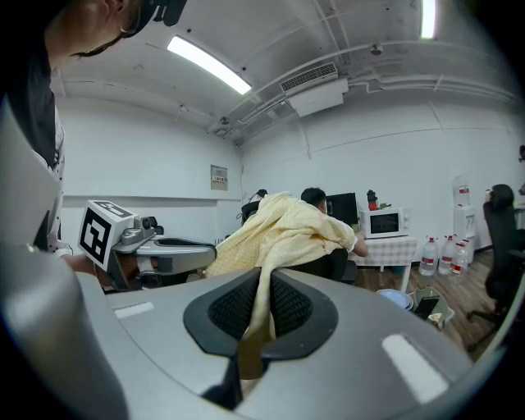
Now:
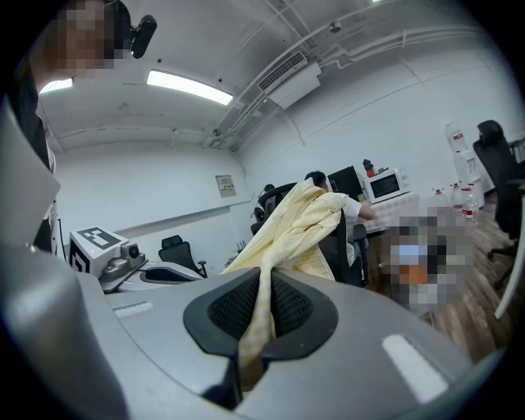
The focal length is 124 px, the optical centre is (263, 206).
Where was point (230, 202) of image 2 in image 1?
[218, 196]
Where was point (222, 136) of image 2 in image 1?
[229, 126]
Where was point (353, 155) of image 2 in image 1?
[359, 182]
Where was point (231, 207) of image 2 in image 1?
[219, 202]
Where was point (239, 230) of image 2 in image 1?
[221, 227]
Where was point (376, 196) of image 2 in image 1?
[372, 231]
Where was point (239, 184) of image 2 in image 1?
[233, 180]
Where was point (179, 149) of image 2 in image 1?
[181, 127]
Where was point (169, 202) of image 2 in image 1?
[155, 179]
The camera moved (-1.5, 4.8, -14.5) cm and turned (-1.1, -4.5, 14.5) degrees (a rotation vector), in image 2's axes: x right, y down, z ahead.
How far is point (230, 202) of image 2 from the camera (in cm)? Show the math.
In image 1: (218, 196)
Lens distortion: small
Without the rotation = (218, 196) rotated by (1.1, 4.5, -14.5) degrees = (227, 204)
Parallax in x = 227 - 230 = -3 px, too small to triangulate
Depth: about 286.4 cm
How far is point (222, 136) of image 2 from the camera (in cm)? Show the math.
In image 1: (229, 126)
Lens distortion: too large to triangulate
Depth: about 265.4 cm
